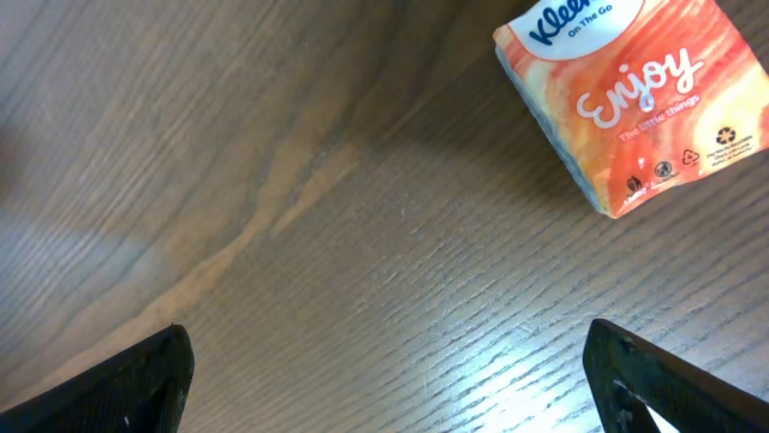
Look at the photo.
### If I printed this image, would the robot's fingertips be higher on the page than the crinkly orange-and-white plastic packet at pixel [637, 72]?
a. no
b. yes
a

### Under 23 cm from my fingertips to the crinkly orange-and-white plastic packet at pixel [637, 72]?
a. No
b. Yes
b

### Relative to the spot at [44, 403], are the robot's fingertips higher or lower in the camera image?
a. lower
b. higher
b

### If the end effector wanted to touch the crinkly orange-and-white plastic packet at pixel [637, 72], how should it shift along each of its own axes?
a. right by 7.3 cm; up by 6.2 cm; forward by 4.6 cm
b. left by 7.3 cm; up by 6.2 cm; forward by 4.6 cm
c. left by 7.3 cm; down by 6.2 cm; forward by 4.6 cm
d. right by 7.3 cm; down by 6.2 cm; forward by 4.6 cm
a

